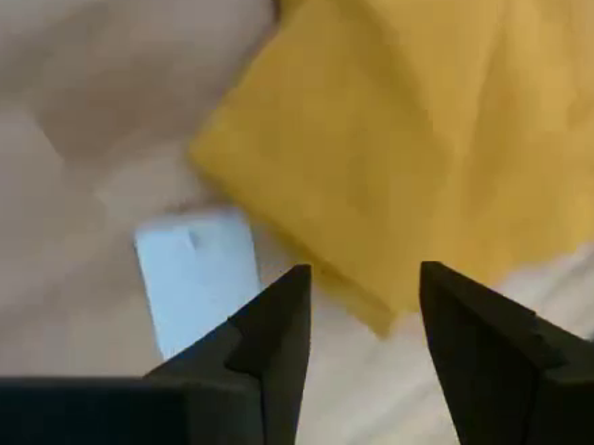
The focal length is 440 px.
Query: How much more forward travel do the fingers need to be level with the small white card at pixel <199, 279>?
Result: 0.031 m from the fingertips.
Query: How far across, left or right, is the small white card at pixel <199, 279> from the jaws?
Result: Approximately 0.053 m left.
